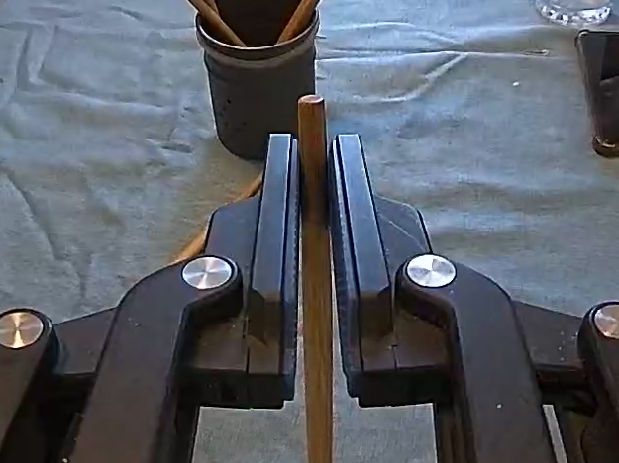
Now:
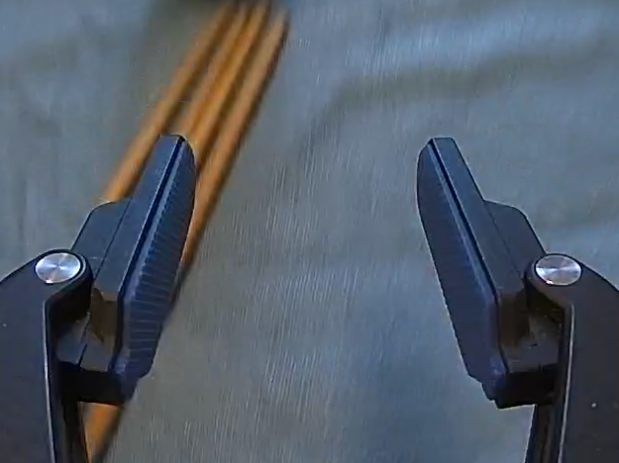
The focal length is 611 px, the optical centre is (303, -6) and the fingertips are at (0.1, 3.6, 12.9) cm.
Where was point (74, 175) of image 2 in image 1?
[134, 257]
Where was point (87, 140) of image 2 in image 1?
[147, 238]
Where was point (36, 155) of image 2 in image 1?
[101, 237]
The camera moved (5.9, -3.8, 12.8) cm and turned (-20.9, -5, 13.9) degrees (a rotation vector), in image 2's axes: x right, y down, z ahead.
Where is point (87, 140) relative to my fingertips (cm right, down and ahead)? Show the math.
Match in image 1: (147, 238)
Lens distortion: significant, but it mostly cancels in the depth
Without the rotation = (147, 238) rotated by (20.9, 5, -13.9) degrees = (244, 24)
Shift in x = 244 − 87 = 157 px
Pixels from centre = 244 − 303 = -59 px
Depth = (focal length × move right − pixels from centre × move ahead) / shift = (611 × 5.9 − (-59) × 12.8) / 157 = (3604.9 − (-755.2)) / 157 = 4360.1 / 157 = 27.8 cm
Right of the camera ≈ -10.5 cm
Down from the camera ≈ 7.1 cm
Offset = (right, down, depth) − fingertips = (-10.5, 7.1, 27.8) − (0.1, 3.6, 12.9) = (-10.6, 3.5, 14.9) cm
Is that point where the fingertips would close? no
